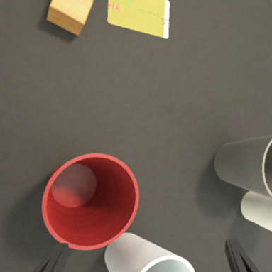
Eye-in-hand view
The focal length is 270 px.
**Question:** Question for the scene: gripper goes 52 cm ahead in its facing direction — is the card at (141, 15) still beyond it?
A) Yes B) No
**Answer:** B)

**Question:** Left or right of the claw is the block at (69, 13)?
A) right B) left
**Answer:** B)

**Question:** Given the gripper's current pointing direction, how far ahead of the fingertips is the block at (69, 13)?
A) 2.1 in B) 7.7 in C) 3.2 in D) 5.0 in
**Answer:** B)

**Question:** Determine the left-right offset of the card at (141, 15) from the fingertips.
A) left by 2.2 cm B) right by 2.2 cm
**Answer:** A)

